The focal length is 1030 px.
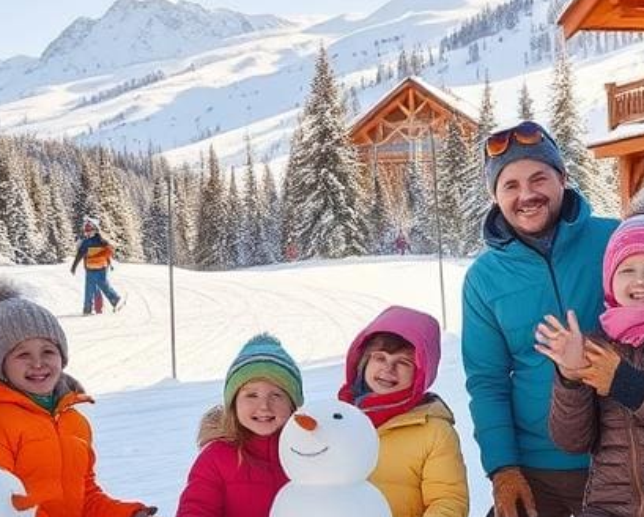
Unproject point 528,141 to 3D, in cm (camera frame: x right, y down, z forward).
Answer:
(67, -39, 348)

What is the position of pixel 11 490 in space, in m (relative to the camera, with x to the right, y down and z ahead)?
(-0.70, 0.53, 2.28)

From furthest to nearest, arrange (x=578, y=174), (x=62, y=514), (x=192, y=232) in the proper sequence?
(x=192, y=232), (x=578, y=174), (x=62, y=514)

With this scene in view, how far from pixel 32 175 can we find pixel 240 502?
5733cm

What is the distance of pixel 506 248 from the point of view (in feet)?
11.5

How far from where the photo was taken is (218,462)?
3.22 metres

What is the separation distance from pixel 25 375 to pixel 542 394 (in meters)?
1.68

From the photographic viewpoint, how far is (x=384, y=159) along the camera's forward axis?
50560mm

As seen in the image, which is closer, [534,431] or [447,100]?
[534,431]

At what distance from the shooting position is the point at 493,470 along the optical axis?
11.1 feet

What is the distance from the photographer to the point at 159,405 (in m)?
9.74

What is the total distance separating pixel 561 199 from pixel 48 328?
1751mm

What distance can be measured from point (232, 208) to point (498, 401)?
197ft

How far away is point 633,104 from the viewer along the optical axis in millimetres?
19942

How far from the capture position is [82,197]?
55.0 metres

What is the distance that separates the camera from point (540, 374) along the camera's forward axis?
341 cm

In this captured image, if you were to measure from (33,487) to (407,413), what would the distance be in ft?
3.95

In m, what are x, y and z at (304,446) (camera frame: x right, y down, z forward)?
(-0.05, 0.47, 2.57)

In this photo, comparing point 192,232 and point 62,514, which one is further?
point 192,232

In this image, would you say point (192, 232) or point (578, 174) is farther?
point (192, 232)

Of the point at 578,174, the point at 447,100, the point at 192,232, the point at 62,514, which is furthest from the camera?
the point at 192,232

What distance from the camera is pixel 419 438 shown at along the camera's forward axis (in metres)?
3.25

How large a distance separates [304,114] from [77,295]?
20452 mm
